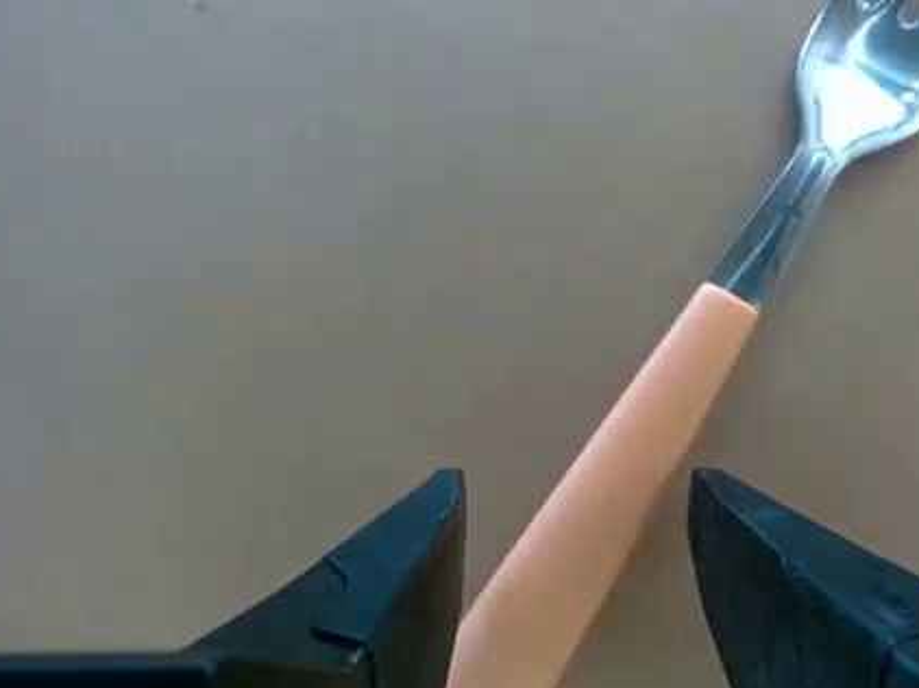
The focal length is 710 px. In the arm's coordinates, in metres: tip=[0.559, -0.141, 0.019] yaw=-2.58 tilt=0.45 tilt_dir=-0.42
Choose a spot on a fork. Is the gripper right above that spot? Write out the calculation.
Fork: at (602, 499)
Where the gripper would land: (608, 505)
Offset right in the picture ≈ -0.001 m
Offset up in the picture ≈ 0.001 m
Picture right, in the arm's axes = (cos(yaw), sin(yaw)) = (cos(-2.58), sin(-2.58)) = (-0.846, -0.533)
Picture up, in the arm's axes = (-sin(yaw), cos(yaw)) = (0.533, -0.846)
Move = offset right × picture right + offset up × picture up = -0.001 × (-0.846, -0.533) + 0.001 × (0.533, -0.846) = (0.001, 0.000) m
Goal = tip + move = (0.559, -0.141) + (0.001, 0.000) = (0.560, -0.141) m
Distance to move = √(0.001² + 0.000²) = 0.001 m
Lined up (within 0.02 m)? 0.001 < 0.02, so yes
